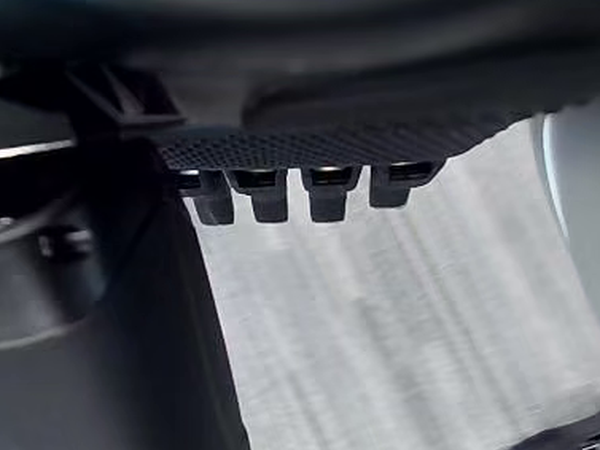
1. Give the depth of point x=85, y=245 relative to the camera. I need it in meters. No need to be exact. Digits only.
0.05
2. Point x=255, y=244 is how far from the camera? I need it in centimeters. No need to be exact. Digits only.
64
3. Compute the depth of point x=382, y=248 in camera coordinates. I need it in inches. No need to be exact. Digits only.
23
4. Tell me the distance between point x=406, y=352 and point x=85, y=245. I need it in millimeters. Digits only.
576
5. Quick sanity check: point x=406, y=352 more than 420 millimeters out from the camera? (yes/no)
yes
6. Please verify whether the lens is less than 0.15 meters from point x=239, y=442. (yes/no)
yes
